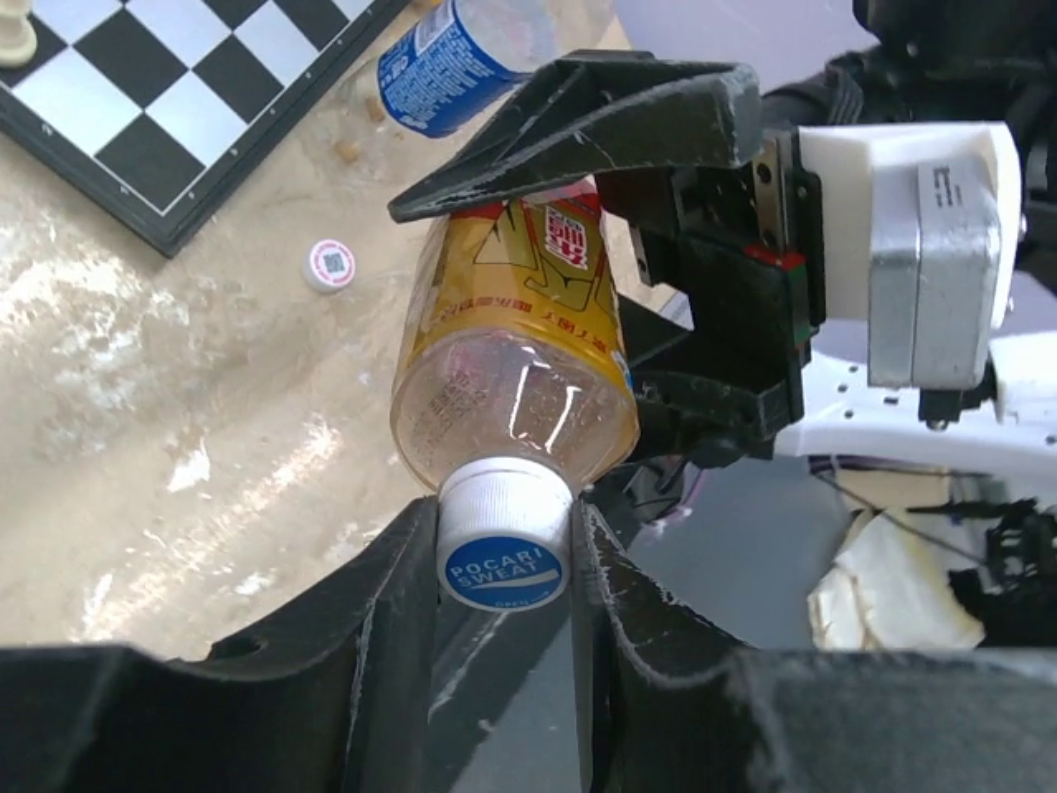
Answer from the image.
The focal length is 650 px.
the loose white cap distance from viewpoint: 15 in.
the loose white cap - width: 1 in.
distance between the blue-label bottle at (455, 58) and the loose white cap at (331, 265): 5 in.
